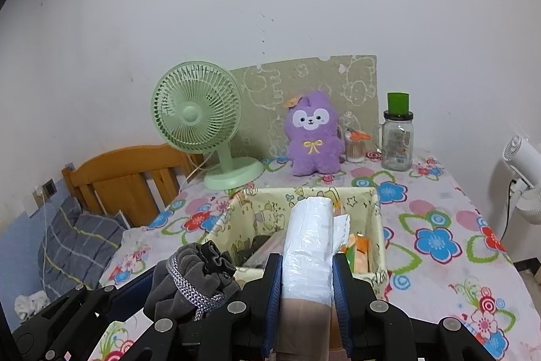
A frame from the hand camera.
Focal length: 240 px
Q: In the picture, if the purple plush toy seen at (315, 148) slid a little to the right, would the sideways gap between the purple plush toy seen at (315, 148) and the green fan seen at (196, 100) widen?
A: Yes.
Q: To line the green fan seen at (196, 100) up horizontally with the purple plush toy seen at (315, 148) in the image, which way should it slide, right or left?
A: Right.
